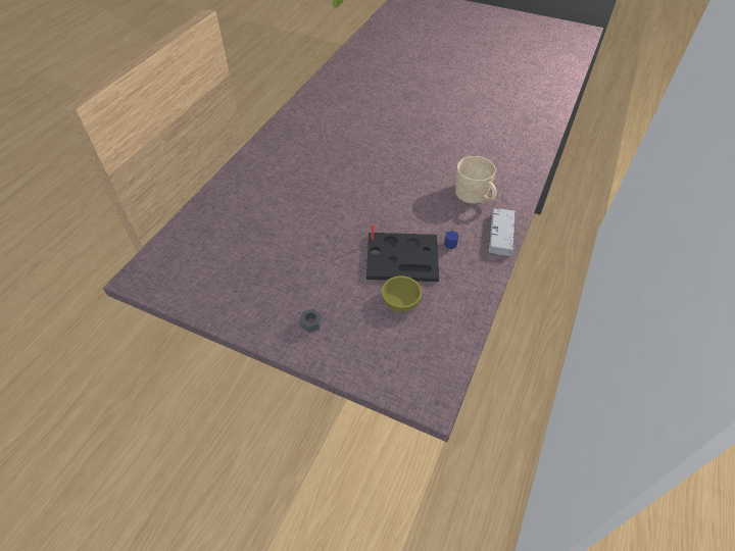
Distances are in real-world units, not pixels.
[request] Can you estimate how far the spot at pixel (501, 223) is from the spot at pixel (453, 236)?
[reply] 12.3 centimetres
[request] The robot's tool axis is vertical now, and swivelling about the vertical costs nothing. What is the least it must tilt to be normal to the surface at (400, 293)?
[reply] 0 degrees
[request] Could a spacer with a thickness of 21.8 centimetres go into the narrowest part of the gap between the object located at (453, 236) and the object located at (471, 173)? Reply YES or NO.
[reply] NO
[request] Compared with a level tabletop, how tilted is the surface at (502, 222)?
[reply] 0 degrees
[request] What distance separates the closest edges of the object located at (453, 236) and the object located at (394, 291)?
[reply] 14.0 centimetres
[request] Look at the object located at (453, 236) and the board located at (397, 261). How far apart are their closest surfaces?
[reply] 1.7 centimetres
